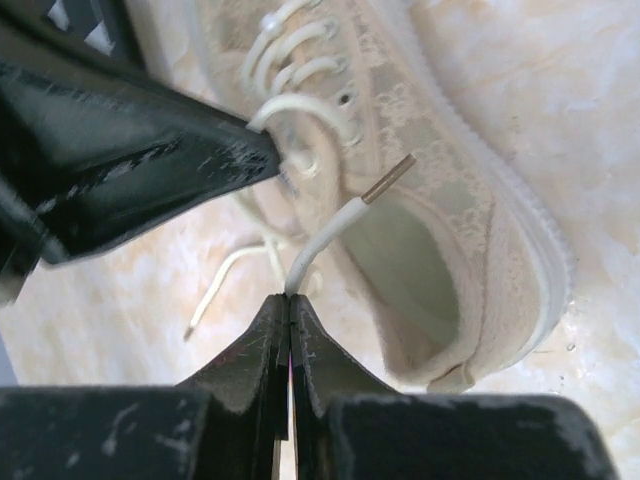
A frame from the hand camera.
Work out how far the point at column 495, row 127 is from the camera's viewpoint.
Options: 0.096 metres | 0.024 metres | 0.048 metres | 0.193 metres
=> 0.193 metres
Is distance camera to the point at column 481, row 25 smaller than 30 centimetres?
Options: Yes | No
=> Yes
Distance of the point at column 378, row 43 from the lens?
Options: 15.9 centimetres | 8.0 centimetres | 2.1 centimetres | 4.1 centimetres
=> 15.9 centimetres
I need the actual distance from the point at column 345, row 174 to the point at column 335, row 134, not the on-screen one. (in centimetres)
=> 1.5 centimetres.
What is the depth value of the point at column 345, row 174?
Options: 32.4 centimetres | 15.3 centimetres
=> 15.3 centimetres
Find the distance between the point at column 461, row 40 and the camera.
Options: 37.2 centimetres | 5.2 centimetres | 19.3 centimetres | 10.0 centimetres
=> 19.3 centimetres
